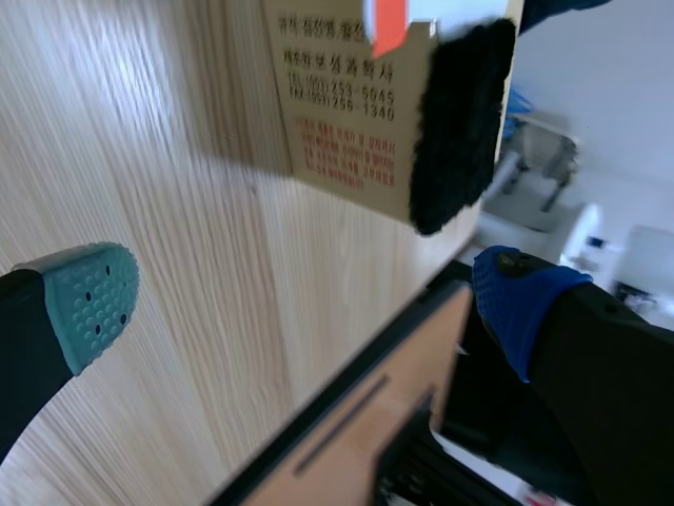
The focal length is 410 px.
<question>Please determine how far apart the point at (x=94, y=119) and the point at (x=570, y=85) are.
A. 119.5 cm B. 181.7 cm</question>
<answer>B</answer>
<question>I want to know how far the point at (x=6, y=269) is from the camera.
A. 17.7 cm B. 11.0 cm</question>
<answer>A</answer>
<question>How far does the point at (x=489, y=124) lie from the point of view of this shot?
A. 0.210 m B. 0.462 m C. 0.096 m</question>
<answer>A</answer>
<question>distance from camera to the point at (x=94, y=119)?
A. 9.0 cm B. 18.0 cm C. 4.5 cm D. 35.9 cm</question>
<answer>B</answer>
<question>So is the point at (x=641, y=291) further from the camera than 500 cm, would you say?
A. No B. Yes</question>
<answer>A</answer>
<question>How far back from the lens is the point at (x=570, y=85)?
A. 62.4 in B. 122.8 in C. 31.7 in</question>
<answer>A</answer>
